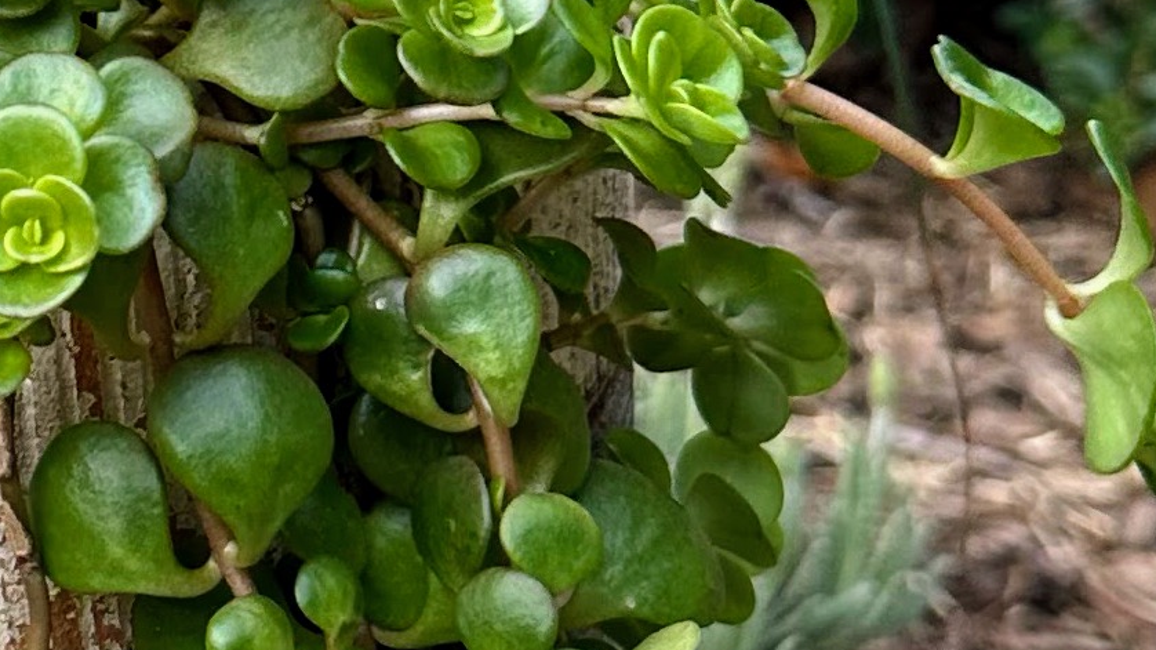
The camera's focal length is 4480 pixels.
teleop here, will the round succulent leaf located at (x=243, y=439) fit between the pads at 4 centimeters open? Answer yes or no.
yes
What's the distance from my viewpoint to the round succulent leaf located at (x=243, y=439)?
0.504 meters
